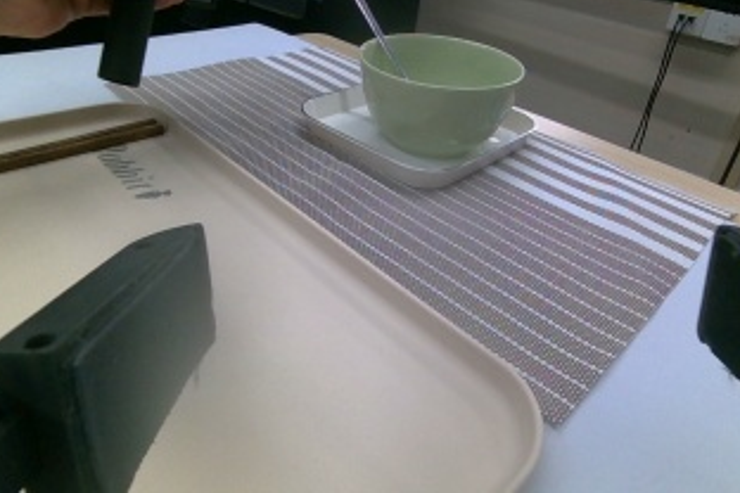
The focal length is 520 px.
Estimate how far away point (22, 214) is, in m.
0.277
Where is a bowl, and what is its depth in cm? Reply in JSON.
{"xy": [439, 107], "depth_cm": 33.3}
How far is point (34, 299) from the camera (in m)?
0.227
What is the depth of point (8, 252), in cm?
25.0
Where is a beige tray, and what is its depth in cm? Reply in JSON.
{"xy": [349, 399], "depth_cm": 20.0}
